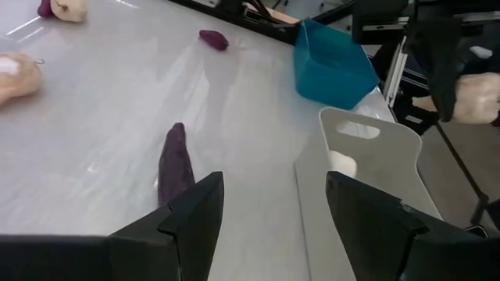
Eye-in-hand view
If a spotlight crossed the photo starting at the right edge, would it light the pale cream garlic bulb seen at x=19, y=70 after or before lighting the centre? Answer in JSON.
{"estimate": "after"}
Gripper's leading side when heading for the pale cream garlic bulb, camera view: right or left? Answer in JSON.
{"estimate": "left"}
